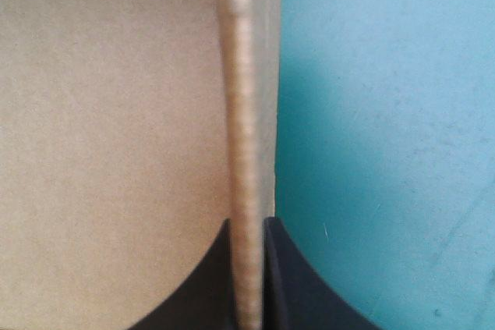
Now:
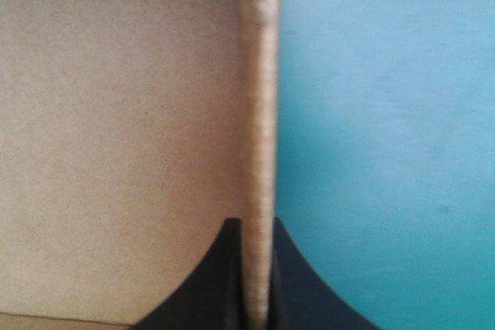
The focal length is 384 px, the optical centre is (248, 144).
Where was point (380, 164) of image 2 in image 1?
[388, 256]
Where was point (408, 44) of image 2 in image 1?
[425, 170]
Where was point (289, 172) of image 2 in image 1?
[315, 242]
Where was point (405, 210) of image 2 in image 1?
[402, 300]
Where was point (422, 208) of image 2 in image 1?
[417, 303]
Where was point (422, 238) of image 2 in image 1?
[413, 328]
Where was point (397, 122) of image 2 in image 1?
[407, 227]
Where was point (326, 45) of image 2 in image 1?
[362, 157]
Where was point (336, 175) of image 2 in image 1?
[351, 255]
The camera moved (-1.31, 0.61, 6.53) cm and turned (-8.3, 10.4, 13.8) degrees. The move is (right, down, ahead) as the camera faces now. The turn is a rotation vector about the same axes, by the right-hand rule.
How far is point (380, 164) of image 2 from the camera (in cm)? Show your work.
Same point in image 1: (388, 256)
Lens distortion: small
Without the rotation = (388, 256) rotated by (8.3, -10.4, -13.8) degrees = (325, 168)
Shift in x = 325 - 380 = -55 px
Pixels from centre = 325 - 248 = 77 px
Depth = (focal length · move right - pixels from centre · move ahead) / shift = (384 · (-1.31) - 77 · 6.53) / (-55) = (-503.04 - 502.81) / (-55) = -1005.85 / (-55) = 18.3 cm
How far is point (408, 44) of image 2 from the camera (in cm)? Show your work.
Same point in image 1: (425, 170)
Lens distortion: small
Without the rotation = (425, 170) rotated by (8.3, -10.4, -13.8) degrees = (342, 82)
Shift in x = 342 - 408 = -66 px
Pixels from centre = 342 - 248 = 94 px
Depth = (focal length · move right - pixels from centre · move ahead) / shift = (384 · (-1.31) - 94 · 6.53) / (-66) = (-503.04 - 613.82) / (-66) = -1116.86 / (-66) = 16.9 cm
